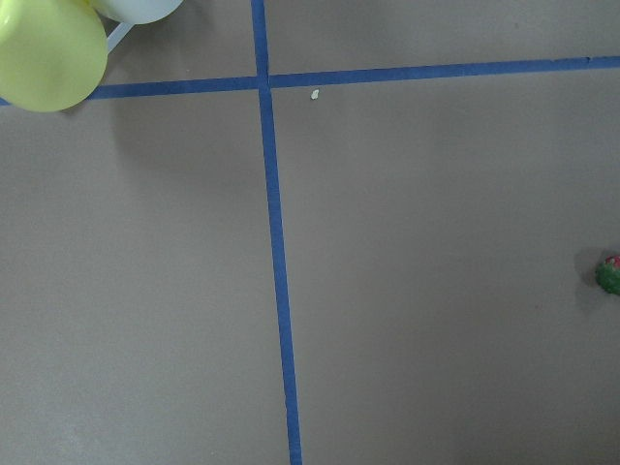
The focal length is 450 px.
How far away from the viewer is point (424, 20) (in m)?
0.35

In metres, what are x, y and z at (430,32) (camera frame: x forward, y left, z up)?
(0.357, -0.095, 0.161)

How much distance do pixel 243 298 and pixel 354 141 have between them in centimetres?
15.3

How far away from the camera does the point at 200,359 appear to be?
36.3cm

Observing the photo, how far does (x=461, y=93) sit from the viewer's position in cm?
36.2

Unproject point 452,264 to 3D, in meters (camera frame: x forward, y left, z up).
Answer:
(0.373, -0.118, -0.025)

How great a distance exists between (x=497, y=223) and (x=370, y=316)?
0.427 feet

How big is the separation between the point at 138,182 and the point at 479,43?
11.46 inches

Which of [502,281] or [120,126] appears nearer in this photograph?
[120,126]

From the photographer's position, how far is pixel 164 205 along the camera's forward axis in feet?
1.15

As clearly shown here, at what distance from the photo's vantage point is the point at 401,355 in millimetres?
376

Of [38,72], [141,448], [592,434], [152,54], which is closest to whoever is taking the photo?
[38,72]

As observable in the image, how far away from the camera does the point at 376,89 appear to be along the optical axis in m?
0.36

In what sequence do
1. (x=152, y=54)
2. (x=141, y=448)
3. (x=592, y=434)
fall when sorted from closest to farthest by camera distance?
1. (x=152, y=54)
2. (x=141, y=448)
3. (x=592, y=434)

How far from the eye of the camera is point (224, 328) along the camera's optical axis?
362mm

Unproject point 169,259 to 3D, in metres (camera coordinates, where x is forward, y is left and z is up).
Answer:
(0.355, 0.111, -0.019)

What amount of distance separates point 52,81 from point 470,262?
318mm

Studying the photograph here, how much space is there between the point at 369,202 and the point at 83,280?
23.3cm

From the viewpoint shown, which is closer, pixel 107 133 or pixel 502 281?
pixel 107 133

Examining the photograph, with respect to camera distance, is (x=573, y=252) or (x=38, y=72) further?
(x=573, y=252)

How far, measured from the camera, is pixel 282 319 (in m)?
0.36

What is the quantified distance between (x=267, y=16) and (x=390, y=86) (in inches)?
4.30

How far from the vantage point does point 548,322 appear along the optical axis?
1.257 feet
